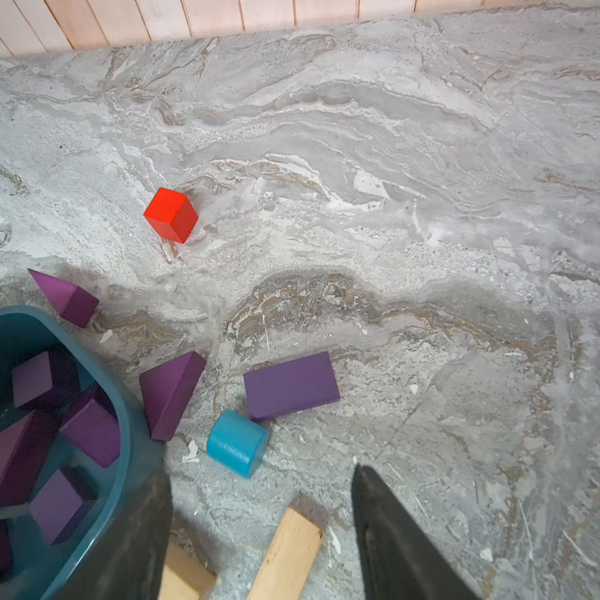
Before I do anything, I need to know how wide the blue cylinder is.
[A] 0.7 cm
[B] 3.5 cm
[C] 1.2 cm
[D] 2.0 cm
B
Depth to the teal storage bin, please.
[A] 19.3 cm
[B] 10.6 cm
A
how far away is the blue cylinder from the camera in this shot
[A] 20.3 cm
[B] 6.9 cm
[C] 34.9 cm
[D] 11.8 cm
A
